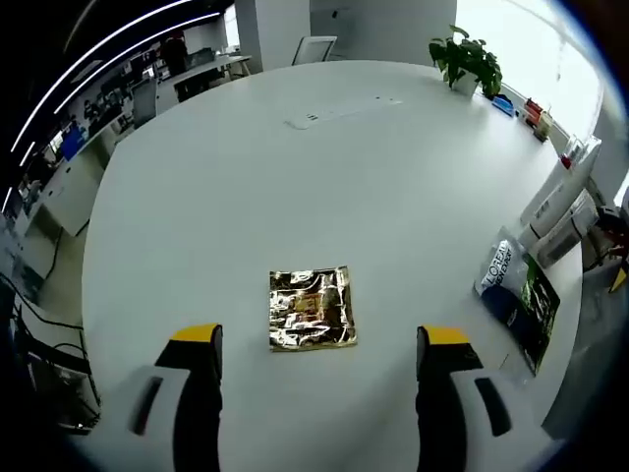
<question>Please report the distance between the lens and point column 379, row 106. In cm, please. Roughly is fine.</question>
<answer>Close to 37 cm.</answer>
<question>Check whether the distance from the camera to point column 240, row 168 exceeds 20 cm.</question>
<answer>yes</answer>
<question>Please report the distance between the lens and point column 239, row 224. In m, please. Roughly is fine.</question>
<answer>Looks like 0.20 m.</answer>
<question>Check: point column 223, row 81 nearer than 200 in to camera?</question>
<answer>yes</answer>
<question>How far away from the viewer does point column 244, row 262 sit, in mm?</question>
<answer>Close to 177 mm.</answer>
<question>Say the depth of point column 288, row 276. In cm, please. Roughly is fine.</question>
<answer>Depth: 17 cm.</answer>
